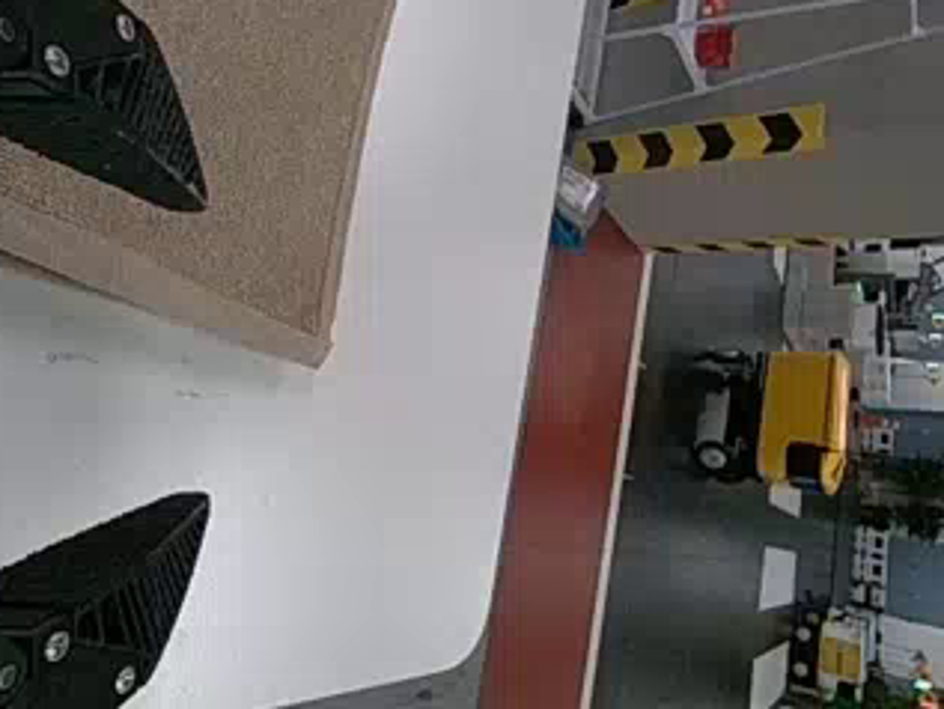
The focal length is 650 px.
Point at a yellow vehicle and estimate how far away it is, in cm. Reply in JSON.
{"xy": [778, 394], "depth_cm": 356.7}
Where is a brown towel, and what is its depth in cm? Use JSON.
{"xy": [230, 269], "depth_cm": 28.0}
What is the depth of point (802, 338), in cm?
621.0
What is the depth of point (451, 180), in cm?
41.3
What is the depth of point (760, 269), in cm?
513.8
